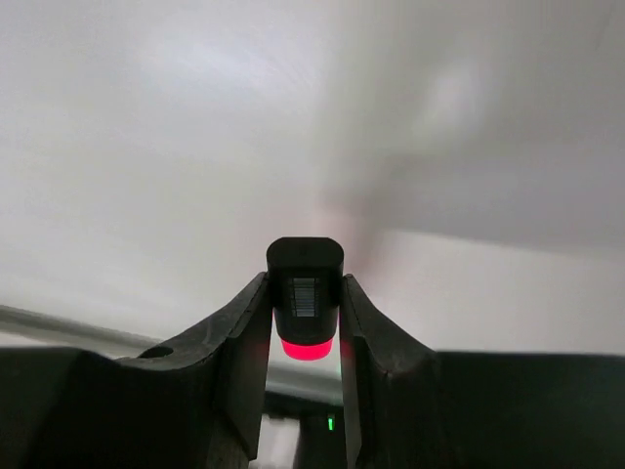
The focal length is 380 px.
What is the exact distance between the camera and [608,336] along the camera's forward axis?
0.715 ft

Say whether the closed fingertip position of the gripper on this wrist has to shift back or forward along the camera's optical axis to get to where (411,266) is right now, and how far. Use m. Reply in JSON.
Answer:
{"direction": "forward", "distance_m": 0.050}

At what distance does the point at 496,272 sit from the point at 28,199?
25.4 cm

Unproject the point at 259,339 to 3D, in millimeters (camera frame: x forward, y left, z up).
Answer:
(104, 17, -29)

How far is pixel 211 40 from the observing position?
4.86 inches

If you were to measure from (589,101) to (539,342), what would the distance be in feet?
0.56

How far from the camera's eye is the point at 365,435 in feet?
0.20

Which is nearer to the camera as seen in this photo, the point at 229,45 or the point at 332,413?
the point at 229,45

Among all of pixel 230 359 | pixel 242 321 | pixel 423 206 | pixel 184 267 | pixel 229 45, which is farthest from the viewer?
pixel 184 267

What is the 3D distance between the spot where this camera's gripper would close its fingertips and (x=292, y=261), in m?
0.02

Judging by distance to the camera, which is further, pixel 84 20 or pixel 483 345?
pixel 483 345

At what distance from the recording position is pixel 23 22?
0.426 feet

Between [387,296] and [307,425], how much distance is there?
0.733 ft

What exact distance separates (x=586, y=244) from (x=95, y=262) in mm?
282

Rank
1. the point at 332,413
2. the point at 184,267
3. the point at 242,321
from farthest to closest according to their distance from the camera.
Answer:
1. the point at 332,413
2. the point at 184,267
3. the point at 242,321

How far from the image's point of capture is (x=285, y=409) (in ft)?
1.35

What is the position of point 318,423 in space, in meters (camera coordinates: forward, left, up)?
(0.372, 0.002, -0.187)

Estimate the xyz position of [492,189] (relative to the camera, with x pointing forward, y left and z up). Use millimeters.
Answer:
(151, -68, 17)

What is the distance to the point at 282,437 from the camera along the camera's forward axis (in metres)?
0.52

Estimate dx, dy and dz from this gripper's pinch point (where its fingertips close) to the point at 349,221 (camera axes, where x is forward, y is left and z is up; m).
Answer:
(0.031, -0.019, 0.024)

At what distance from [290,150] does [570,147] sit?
0.10 metres

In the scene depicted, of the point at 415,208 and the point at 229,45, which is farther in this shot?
the point at 415,208

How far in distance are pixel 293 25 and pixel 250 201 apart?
3.35 inches

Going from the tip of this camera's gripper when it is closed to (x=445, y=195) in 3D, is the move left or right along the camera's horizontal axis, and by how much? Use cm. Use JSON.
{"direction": "right", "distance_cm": 5.7}

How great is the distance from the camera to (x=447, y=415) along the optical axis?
3.0 cm

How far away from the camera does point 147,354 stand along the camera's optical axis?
73 mm

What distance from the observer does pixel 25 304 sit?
338mm
